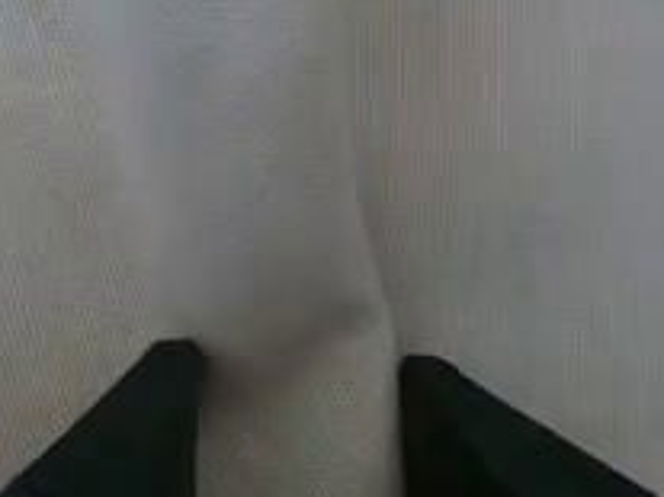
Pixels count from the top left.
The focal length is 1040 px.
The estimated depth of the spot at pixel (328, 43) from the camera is 12 centimeters.
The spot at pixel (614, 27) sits 12 centimeters from the camera.
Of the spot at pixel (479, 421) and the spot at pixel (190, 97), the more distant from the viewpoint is the spot at pixel (190, 97).
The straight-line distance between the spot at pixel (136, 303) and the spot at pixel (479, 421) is 4 centimeters.
